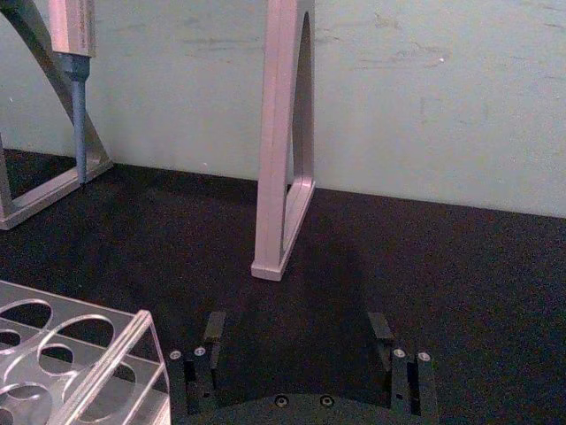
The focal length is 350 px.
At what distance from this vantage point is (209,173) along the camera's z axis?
46.8 centimetres

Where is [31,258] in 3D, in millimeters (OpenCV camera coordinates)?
(-222, 40, 307)

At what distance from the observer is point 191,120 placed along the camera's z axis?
43.3cm

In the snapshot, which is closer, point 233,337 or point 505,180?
point 233,337

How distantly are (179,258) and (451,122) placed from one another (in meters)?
0.30

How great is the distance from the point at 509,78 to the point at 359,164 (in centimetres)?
16.4

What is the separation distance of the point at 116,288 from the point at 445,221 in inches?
12.54

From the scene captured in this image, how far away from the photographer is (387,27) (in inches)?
13.07

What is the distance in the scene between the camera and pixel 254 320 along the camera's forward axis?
0.25 meters

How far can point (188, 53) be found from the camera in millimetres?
391

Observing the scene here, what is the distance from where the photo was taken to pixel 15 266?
0.976ft

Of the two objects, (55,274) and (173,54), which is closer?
(55,274)

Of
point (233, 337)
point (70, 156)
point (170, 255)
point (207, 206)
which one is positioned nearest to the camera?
point (233, 337)

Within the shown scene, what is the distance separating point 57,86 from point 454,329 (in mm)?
454

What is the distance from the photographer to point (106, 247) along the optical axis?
12.65 inches

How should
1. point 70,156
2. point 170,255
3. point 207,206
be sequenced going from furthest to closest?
1. point 70,156
2. point 207,206
3. point 170,255

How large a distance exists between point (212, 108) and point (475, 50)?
28.2 cm

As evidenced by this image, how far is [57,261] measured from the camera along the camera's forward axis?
0.30 meters

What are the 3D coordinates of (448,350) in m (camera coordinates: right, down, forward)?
(0.110, 0.090, 0.227)

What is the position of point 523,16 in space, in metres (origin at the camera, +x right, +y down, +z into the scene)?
(0.214, -0.173, 0.304)

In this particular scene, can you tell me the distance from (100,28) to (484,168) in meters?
0.46

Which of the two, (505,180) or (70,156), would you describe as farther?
(70,156)

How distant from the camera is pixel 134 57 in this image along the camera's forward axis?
40.8 centimetres
